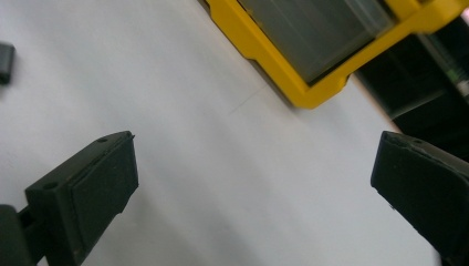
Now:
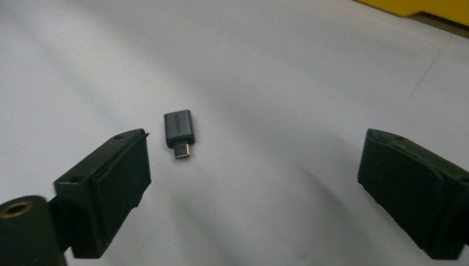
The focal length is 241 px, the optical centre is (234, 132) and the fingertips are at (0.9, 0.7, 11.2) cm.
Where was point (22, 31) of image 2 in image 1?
out of view
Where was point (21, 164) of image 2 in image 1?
out of view
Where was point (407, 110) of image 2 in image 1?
[224, 122]
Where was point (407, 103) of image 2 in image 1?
[225, 118]
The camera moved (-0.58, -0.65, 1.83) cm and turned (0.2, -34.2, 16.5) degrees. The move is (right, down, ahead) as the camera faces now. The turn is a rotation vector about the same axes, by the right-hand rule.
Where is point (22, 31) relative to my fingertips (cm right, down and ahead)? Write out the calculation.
In image 1: out of view, so can't triangulate
Estimated depth ≈ 18.5 cm
Right of the camera = (x − centre x) × depth / focal length = (22 − 234) × 18.5 / 241 = -16.3 cm
Down from the camera = (y − centre y) × depth / focal length = (31 − 132) × 18.5 / 241 = -7.8 cm
Offset = (right, down, depth) − fingertips = (-16.3, -7.8, 18.5) − (0.9, 0.7, 11.2) = (-17.2, -8.5, 7.3) cm
Between the fingers? no
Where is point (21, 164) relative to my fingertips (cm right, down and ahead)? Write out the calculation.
In image 1: out of view, so can't triangulate
Estimated depth ≈ 12.4 cm
Right of the camera = (x − centre x) × depth / focal length = (21 − 234) × 12.4 / 241 = -11.0 cm
Down from the camera = (y − centre y) × depth / focal length = (164 − 132) × 12.4 / 241 = 1.6 cm
Offset = (right, down, depth) − fingertips = (-11.0, 1.6, 12.4) − (0.9, 0.7, 11.2) = (-11.9, 0.9, 1.2) cm
Between the fingers? no
